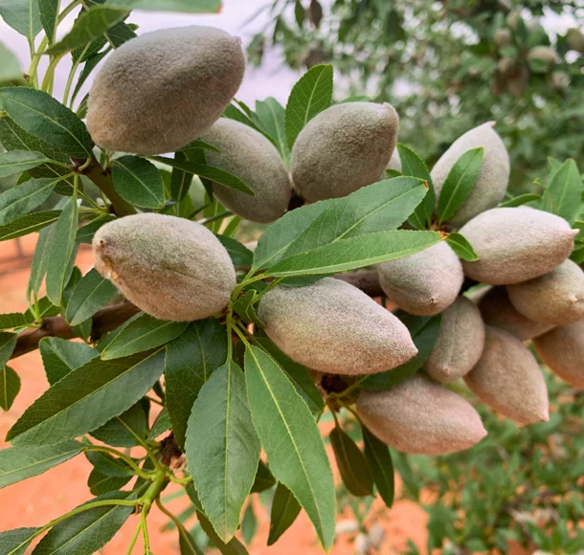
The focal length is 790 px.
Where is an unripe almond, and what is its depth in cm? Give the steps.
Pixel: (334, 329)
Opposite edges: (259, 306), (416, 352)
Apparent span = sqrt((416 - 259)^2 + (352 - 306)^2) = 164 px
True span ≈ 4.1 cm
Distance = focal length * true span / apparent span = 790 * 4.1 / 164 = 19.7 cm
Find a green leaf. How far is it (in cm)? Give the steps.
Pixel: (291, 441)
Opposite edges: (251, 347), (331, 544)
Apparent span = sqrt((331 - 251)^2 + (544 - 347)^2) = 213 px
True span ≈ 5.1 cm
Distance = focal length * true span / apparent span = 790 * 5.1 / 213 = 18.9 cm
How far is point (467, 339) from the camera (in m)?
0.250
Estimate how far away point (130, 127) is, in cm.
19.6
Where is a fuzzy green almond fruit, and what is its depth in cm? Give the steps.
Pixel: (164, 88)
Opposite edges: (89, 132), (240, 44)
Apparent span = sqrt((240 - 89)^2 + (132 - 44)^2) = 175 px
True span ≈ 4.3 cm
Distance = focal length * true span / apparent span = 790 * 4.3 / 175 = 19.4 cm
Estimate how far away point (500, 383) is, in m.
0.262
